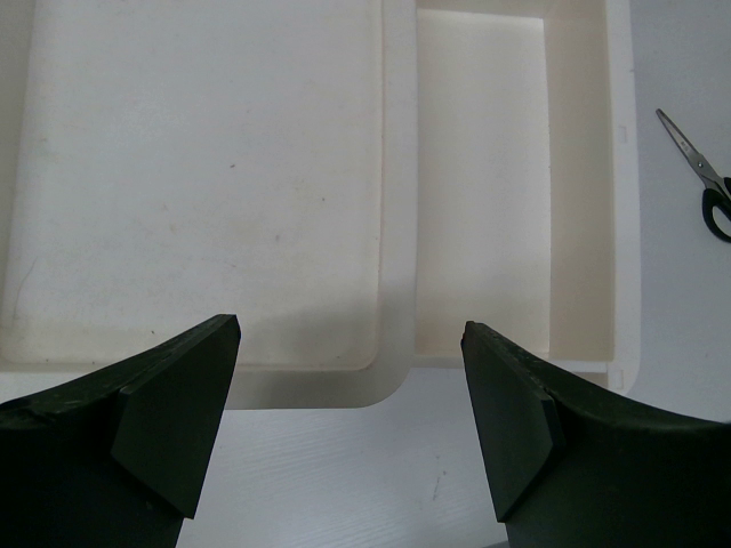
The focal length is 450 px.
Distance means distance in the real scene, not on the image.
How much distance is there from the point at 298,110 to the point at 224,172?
0.04m

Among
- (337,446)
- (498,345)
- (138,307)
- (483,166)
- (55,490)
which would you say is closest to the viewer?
(55,490)

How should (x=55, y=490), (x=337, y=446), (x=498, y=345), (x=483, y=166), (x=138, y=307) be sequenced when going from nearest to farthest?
1. (x=55, y=490)
2. (x=498, y=345)
3. (x=138, y=307)
4. (x=483, y=166)
5. (x=337, y=446)

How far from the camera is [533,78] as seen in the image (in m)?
0.30

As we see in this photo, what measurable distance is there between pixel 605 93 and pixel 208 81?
7.90 inches

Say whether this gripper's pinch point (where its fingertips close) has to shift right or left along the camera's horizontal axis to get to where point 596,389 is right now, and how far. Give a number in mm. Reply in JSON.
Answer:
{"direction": "right", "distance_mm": 51}

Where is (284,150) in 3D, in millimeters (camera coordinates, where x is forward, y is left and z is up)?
(204, 37, 58)

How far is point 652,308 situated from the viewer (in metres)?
0.44

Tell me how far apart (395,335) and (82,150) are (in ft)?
0.53

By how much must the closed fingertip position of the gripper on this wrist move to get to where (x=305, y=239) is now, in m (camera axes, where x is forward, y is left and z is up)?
(0.049, 0.020, 0.034)

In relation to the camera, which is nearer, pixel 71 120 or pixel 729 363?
pixel 71 120

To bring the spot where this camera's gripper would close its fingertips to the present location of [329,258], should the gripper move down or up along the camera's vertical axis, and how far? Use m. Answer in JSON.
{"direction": "up", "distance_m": 0.025}

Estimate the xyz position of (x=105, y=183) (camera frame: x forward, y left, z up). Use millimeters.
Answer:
(197, 115, 42)

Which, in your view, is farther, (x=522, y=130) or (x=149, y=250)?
(x=522, y=130)

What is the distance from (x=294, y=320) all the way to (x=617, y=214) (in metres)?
0.17

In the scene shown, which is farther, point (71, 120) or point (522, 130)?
point (522, 130)

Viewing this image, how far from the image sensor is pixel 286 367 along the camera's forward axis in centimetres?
18.9

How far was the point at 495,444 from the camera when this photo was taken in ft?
0.37

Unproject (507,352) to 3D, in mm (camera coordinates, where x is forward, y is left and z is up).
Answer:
(109, -35, -18)

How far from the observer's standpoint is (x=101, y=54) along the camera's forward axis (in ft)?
0.67

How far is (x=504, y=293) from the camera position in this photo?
28.1cm

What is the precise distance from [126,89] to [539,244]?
9.58 inches

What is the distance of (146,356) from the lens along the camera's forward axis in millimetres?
104

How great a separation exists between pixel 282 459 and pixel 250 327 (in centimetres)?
26.6

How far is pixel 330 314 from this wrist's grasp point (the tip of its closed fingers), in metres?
0.04

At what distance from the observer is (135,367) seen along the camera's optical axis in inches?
3.84

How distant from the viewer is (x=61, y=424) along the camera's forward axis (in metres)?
0.07
